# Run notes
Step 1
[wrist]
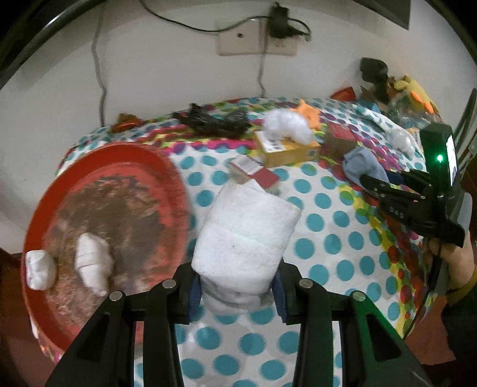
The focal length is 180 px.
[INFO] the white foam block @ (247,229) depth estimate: 83 millimeters
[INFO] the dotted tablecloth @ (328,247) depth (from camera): 184 millimeters
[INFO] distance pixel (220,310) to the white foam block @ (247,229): 53 millimeters
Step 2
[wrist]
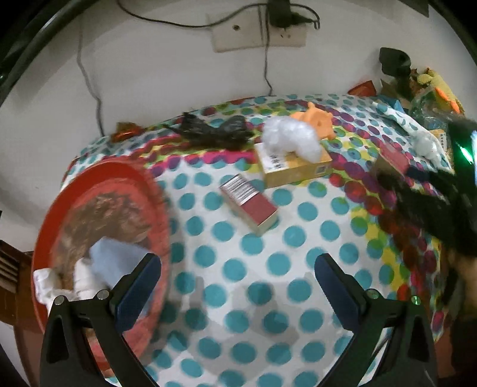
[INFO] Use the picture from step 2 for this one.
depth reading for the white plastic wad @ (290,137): 170 millimeters
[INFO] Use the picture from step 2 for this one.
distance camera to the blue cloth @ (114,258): 150 millimeters
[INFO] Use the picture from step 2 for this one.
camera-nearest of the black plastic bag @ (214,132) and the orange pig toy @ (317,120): the orange pig toy
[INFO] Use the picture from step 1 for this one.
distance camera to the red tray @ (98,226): 203 millimeters
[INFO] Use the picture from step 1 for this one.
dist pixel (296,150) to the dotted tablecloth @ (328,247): 133 millimeters
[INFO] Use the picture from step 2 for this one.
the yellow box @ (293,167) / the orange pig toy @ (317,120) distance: 70 millimeters
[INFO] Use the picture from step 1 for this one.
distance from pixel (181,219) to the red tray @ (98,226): 151 millimeters
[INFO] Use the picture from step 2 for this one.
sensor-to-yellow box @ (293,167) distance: 193 millimeters
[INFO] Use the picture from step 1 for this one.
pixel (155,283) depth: 165 millimeters
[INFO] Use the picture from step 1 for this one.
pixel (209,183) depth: 238 millimeters
